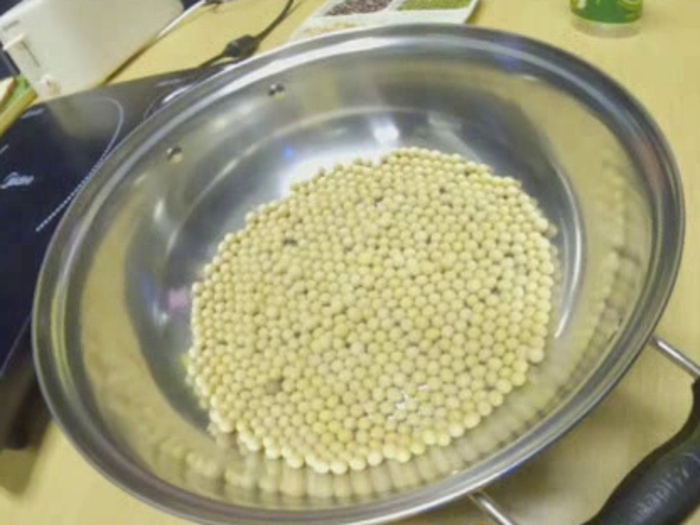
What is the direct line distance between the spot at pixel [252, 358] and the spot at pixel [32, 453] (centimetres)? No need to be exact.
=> 18 centimeters
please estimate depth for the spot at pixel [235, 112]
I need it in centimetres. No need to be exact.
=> 28 centimeters
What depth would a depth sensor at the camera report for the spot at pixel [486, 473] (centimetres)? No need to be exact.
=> 11 centimeters
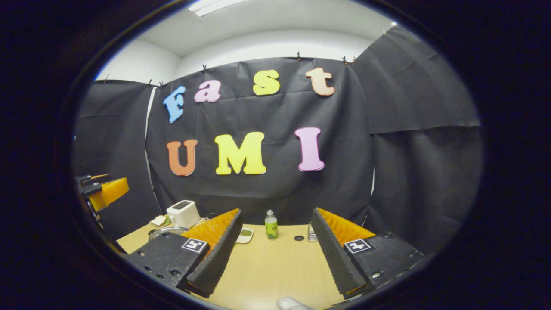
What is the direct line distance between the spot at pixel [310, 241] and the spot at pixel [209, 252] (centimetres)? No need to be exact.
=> 68 centimeters
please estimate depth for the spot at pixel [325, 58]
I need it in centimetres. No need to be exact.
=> 82 centimeters
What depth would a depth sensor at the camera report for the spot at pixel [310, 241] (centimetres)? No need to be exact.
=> 57 centimeters
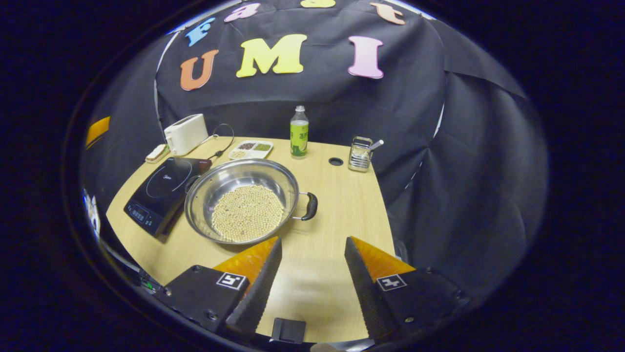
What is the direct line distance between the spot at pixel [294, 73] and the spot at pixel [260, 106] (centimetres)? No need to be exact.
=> 27 centimeters
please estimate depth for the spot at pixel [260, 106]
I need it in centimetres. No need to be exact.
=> 71 centimeters
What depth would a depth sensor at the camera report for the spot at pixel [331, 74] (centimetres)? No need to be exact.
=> 57 centimeters
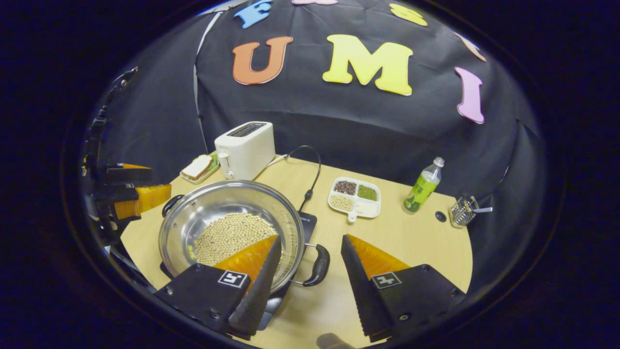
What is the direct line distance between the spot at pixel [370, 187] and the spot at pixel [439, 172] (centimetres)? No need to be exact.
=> 24 centimeters
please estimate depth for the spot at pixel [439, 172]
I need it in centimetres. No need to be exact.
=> 33 centimeters
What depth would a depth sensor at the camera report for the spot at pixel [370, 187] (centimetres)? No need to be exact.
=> 51 centimeters
